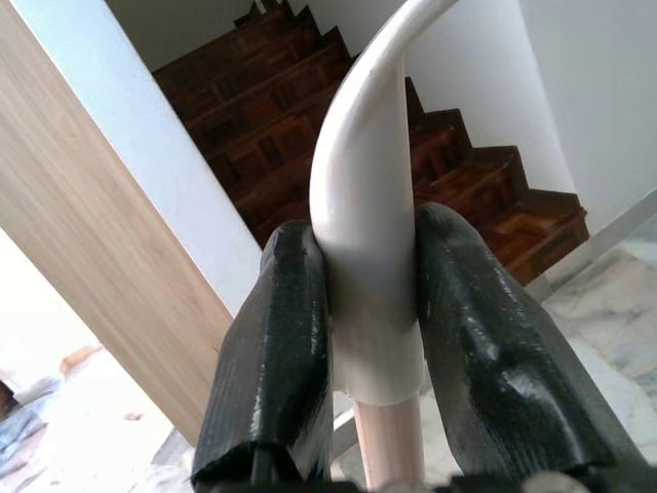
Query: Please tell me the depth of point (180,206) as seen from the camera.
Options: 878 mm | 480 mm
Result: 878 mm
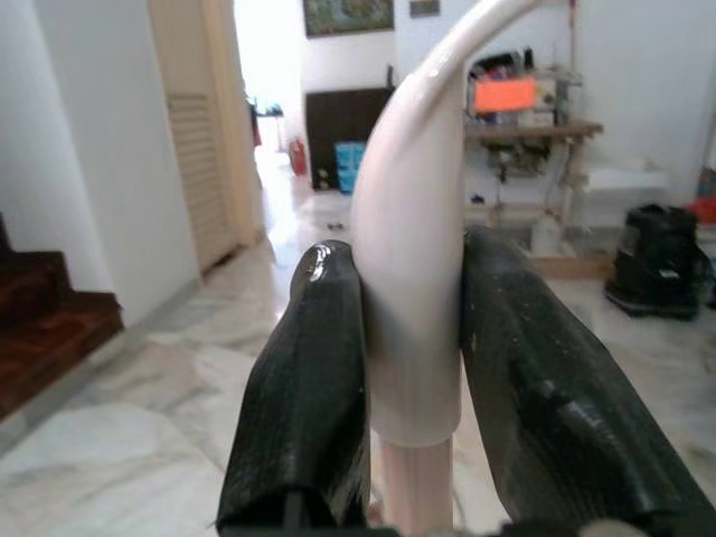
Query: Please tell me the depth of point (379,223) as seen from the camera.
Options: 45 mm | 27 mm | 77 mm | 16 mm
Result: 77 mm
